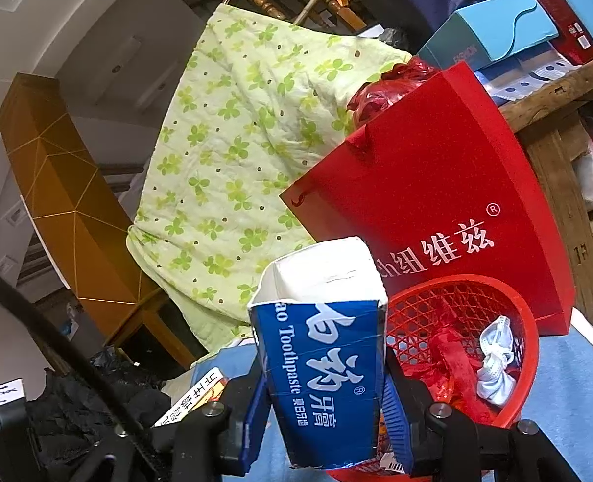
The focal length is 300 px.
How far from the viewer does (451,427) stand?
0.194 ft

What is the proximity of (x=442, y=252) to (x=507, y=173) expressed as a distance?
120 millimetres

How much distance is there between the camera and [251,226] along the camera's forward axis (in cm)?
129.4

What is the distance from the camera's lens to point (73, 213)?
3.932 ft

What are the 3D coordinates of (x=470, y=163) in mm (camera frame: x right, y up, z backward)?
(159, 76, -238)

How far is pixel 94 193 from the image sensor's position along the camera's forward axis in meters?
1.404

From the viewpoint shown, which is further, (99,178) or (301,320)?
(99,178)

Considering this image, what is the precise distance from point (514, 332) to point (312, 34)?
3.451 ft

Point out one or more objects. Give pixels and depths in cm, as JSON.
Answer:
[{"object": "blue toothpaste box", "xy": [322, 368], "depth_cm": 8.5}]

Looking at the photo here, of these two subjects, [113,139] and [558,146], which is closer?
[558,146]

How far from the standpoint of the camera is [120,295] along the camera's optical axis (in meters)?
1.252

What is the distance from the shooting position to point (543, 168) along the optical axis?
39.6 cm

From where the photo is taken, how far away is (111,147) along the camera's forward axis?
305.1 centimetres

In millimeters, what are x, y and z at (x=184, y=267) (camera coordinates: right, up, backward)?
(-528, -116, -1340)

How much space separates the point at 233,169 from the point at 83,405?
1.146 m

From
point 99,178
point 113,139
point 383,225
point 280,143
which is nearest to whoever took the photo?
point 383,225

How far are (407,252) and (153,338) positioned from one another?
4.374 feet

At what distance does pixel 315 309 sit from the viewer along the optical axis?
80 millimetres
